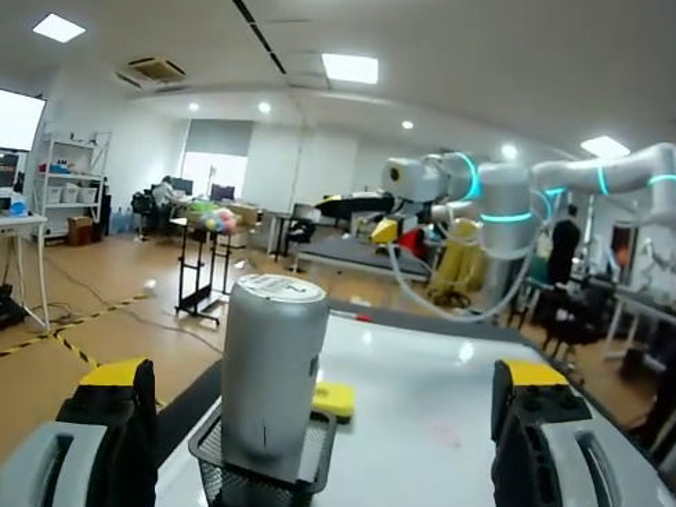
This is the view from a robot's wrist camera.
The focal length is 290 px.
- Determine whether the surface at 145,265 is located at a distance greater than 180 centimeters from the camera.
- Yes.
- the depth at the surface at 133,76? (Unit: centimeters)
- 292.8 centimeters.
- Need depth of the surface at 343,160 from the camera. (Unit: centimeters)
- 480.4 centimeters.
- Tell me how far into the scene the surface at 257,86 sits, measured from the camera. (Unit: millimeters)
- 3566 millimeters.
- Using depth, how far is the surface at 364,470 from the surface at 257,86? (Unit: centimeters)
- 437.8 centimeters.
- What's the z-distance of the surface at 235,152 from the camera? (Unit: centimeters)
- 482.4 centimeters.
